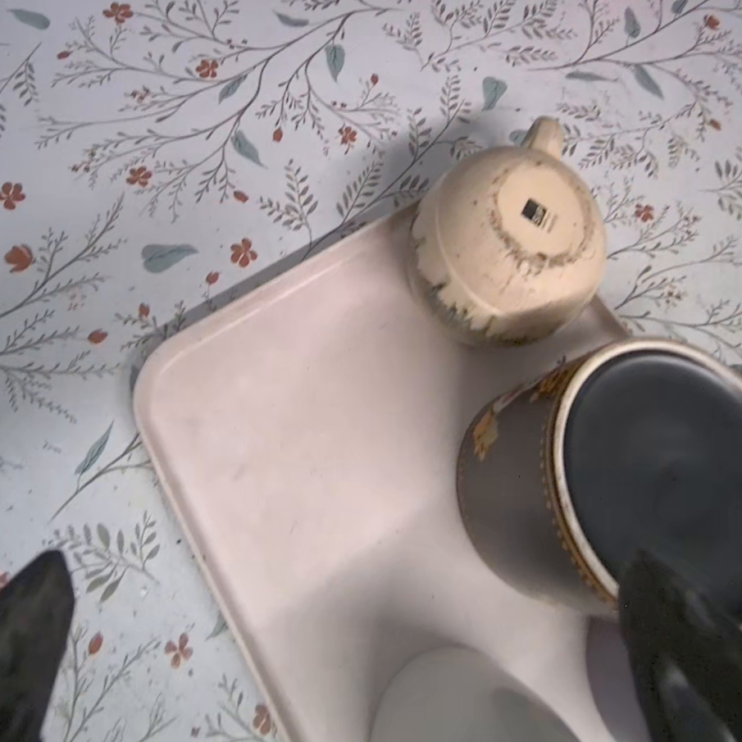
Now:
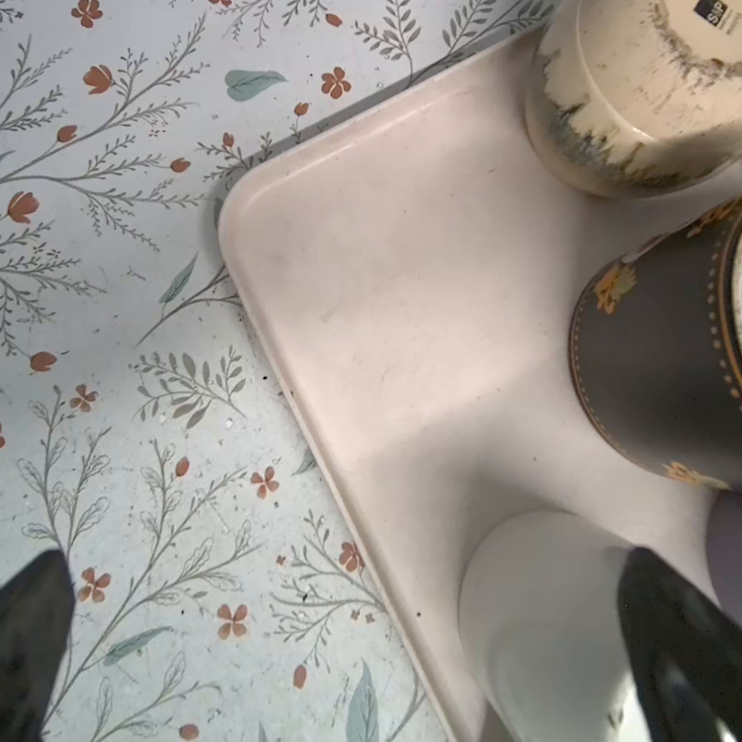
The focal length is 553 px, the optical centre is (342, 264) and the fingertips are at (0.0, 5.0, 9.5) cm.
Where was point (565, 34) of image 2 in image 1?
[428, 226]
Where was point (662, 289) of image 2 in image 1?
[515, 445]
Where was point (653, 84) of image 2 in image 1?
[496, 272]
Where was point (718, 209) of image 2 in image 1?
[549, 379]
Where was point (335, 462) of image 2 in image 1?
[246, 622]
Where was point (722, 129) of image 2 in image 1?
[553, 304]
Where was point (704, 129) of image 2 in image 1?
[539, 305]
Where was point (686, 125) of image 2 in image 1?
[525, 303]
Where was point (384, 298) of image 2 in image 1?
[290, 452]
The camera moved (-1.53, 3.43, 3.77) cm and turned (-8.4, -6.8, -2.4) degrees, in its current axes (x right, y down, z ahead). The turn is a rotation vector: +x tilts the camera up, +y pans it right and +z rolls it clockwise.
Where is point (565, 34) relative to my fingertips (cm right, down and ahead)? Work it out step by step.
Same point in image 1: (428, 226)
Lens distortion: small, but non-square pixels can throw off triangulation
Depth by eye ~ 23.4 cm
Right of the camera ~ 9.4 cm
Down from the camera ~ -9.1 cm
Offset = (right, down, depth) - fingertips = (9.4, -9.1, 23.4) - (0.0, 5.0, 9.5) = (9.4, -14.1, 13.9) cm
Is that point where the fingertips would close? no
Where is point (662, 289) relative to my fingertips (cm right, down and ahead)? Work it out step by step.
Same point in image 1: (515, 445)
Lens distortion: small
Corrected for the turn = (515, 445) rotated by (8.4, 6.8, 2.4) degrees = (576, 373)
Shift in x = 576 - 662 = -86 px
Pixels from centre = 576 - 342 = 234 px
Depth = (focal length * move right - pixels from centre * move ahead) / shift = (553 * (-1.53) - 234 * 3.77) / (-86) = (-846.09 - 882.18) / (-86) = -1728.27 / (-86) = 20.1 cm
Right of the camera = (x - centre x) * depth / focal length = (662 - 342) * 20.1 / 553 = 11.6 cm
Down from the camera = (y - centre y) * depth / focal length = (289 - 264) * 20.1 / 553 = 0.9 cm
Offset = (right, down, depth) - fingertips = (11.6, 0.9, 20.1) - (0.0, 5.0, 9.5) = (11.6, -4.1, 10.6) cm
Is that point where the fingertips would close? no
